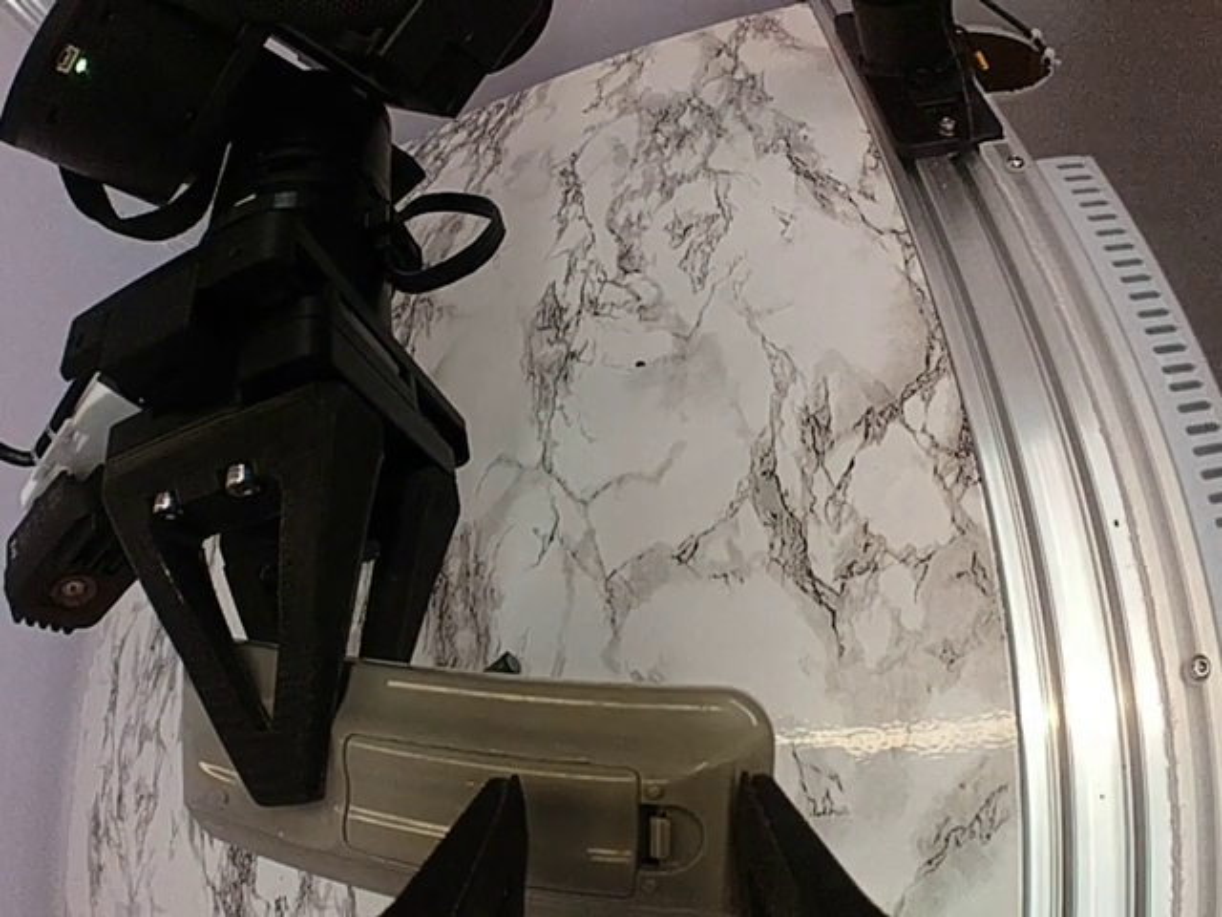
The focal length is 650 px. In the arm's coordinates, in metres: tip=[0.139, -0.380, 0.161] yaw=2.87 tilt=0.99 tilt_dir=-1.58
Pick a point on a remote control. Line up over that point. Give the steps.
Remote control: pixel (556, 755)
Going straight down, the gripper lands at: (632, 807)
Error right in the picture ~ -0.013 m
Error up in the picture ~ 0.008 m
Picture right, in the arm's axes = (cos(yaw), sin(yaw)) = (cos(2.87), sin(2.87)) = (-0.963, 0.268)
Picture up, in the arm's axes = (-sin(yaw), cos(yaw)) = (-0.268, -0.963)
Move = error right * picture right + error up * picture up = -0.013 * (-0.963, 0.268) + 0.008 * (-0.268, -0.963) = (0.010, -0.011) m
Goal = tip + move = (0.139, -0.380) + (0.010, -0.011) = (0.149, -0.391) m
Length of the move = sqrt(0.010**2 + (-0.011)**2) = 0.015 m
Already lined up (within 0.02 m)? 0.015 < 0.02, so yes
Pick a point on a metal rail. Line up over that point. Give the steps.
Metal rail: pixel (1070, 480)
Going straight down, the gripper lands at: (632, 807)
Error right in the picture ~ 0.134 m
Error up in the picture ~ 0.104 m
Picture right, in the arm's axes = (cos(yaw), sin(yaw)) = (cos(2.87), sin(2.87)) = (-0.963, 0.268)
Picture up, in the arm's axes = (-sin(yaw), cos(yaw)) = (-0.268, -0.963)
Move = error right * picture right + error up * picture up = 0.134 * (-0.963, 0.268) + 0.104 * (-0.268, -0.963) = (-0.157, -0.064) m
Goal = tip + move = (0.139, -0.380) + (-0.157, -0.064) = (-0.018, -0.444) m
Length of the move = sqrt((-0.157)**2 + (-0.064)**2) = 0.170 m
Already lined up (within 0.02 m)? 0.170 >= 0.02, so no
